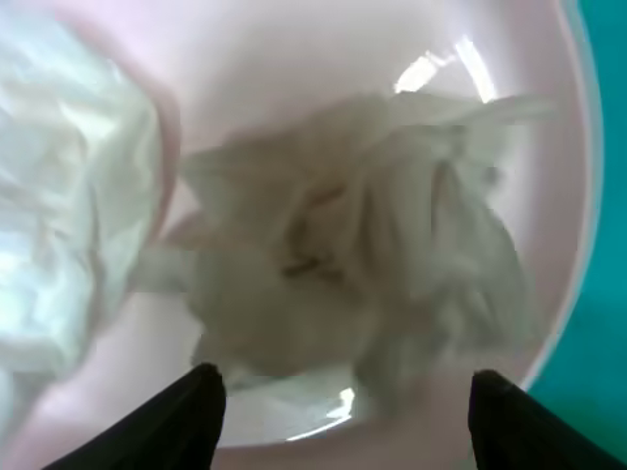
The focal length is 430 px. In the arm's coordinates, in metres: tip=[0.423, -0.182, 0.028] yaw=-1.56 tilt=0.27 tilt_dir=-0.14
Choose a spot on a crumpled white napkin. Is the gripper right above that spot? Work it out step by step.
Crumpled white napkin: pixel (374, 248)
Spot straight below the gripper: (342, 341)
Gap right in the picture ≈ 0.008 m
Gap up in the picture ≈ 0.027 m
Picture right, in the arm's axes = (cos(yaw), sin(yaw)) = (cos(-1.56), sin(-1.56)) = (0.011, -1.000)
Picture up, in the arm's axes = (-sin(yaw), cos(yaw)) = (1.000, 0.011)
Move = gap right × picture right + gap up × picture up = 0.008 × (0.011, -1.000) + 0.027 × (1.000, 0.011) = (0.027, -0.008) m
New position = tip + move = (0.423, -0.182) + (0.027, -0.008) = (0.450, -0.190) m
Length of the move = √(0.027² + (-0.008)²) = 0.028 m
Lined up (within 0.02 m)? 0.028 ≥ 0.02, so no
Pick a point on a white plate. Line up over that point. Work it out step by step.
White plate: pixel (320, 52)
Spot straight below the gripper: (342, 341)
Gap right in the picture ≈ -0.006 m
Gap up in the picture ≈ 0.077 m
Picture right, in the arm's axes = (cos(yaw), sin(yaw)) = (cos(-1.56), sin(-1.56)) = (0.011, -1.000)
Picture up, in the arm's axes = (-sin(yaw), cos(yaw)) = (1.000, 0.011)
Move = gap right × picture right + gap up × picture up = -0.006 × (0.011, -1.000) + 0.077 × (1.000, 0.011) = (0.077, 0.007) m
New position = tip + move = (0.423, -0.182) + (0.077, 0.007) = (0.500, -0.175) m
Length of the move = √(0.077² + 0.007²) = 0.077 m
Lined up to begin with (within 0.02 m)? 0.077 ≥ 0.02, so no
